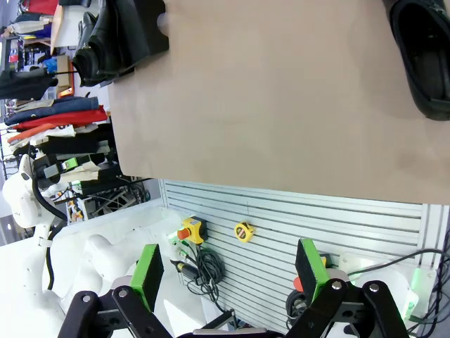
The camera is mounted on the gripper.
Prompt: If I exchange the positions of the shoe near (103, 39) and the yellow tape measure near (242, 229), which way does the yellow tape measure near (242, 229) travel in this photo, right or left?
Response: left

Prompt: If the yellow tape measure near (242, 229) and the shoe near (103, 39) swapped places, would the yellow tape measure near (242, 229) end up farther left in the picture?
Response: yes

